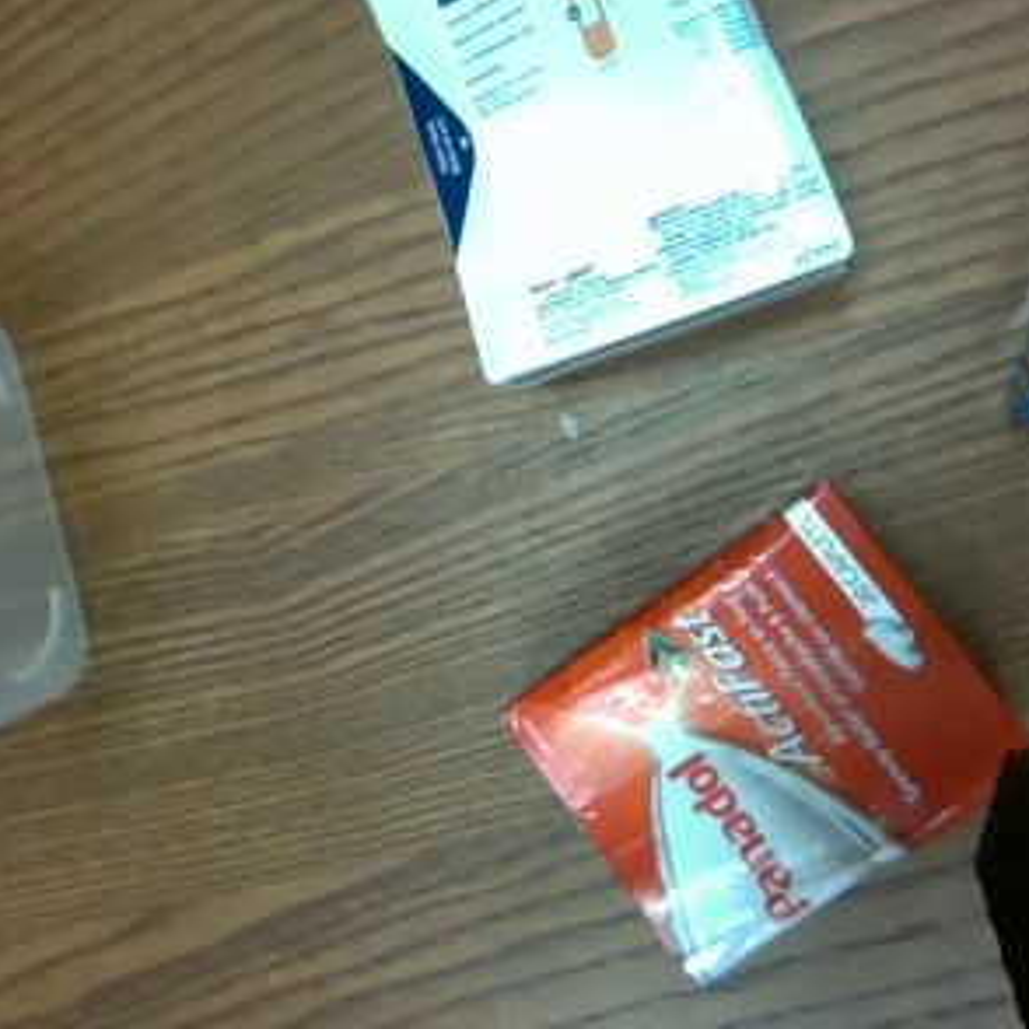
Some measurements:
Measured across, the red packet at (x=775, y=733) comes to 0.083 m.
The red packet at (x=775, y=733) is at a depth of 0.234 m.
